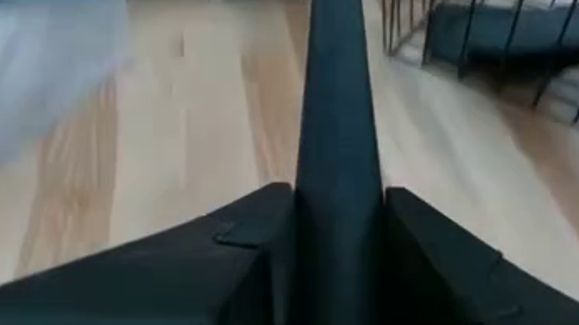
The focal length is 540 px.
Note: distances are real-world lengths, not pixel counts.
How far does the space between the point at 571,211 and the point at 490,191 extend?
0.154 ft

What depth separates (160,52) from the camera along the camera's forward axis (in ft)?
1.397

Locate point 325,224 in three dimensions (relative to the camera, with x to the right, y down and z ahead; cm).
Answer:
(0.6, 1.1, 9.7)

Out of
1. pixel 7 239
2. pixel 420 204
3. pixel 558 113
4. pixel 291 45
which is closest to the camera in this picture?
pixel 420 204

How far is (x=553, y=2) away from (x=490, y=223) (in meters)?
0.285

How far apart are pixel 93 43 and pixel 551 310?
1.206 ft

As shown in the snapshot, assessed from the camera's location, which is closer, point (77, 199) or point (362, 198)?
point (362, 198)

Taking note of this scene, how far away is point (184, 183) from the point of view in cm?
33.1

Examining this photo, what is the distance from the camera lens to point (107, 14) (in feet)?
1.229

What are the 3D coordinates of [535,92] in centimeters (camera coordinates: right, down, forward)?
(18.5, -5.3, 40.3)

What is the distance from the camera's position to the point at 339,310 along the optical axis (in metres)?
0.089

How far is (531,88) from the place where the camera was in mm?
405

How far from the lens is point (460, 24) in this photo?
447 mm

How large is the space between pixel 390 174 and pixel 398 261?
25.6 cm

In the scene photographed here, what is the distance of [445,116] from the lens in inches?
15.01

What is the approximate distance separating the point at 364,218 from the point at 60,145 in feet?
0.990

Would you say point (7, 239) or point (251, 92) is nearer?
point (7, 239)

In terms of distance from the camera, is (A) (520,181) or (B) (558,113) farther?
(B) (558,113)

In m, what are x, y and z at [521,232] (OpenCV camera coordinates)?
(0.132, 0.040, 0.312)

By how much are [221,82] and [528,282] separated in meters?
0.351

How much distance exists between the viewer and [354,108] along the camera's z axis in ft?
0.358

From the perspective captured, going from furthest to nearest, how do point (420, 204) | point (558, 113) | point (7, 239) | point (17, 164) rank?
point (558, 113), point (17, 164), point (7, 239), point (420, 204)

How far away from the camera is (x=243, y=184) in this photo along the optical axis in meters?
0.331
